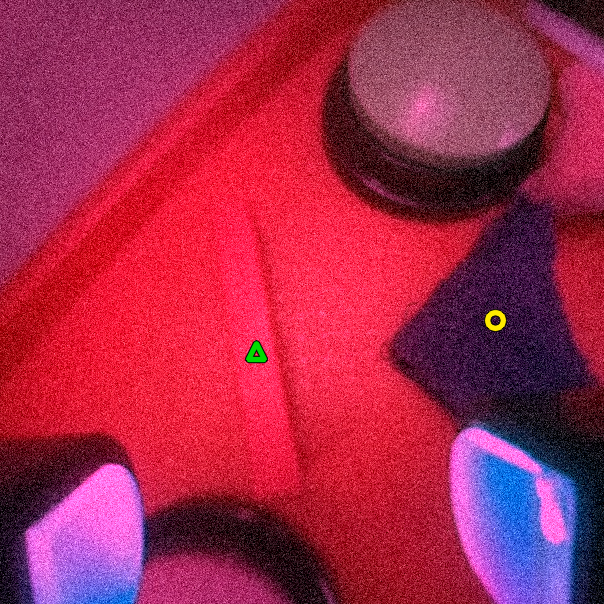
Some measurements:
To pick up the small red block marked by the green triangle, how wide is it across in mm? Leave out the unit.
14
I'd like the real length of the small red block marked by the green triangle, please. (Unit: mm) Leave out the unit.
91
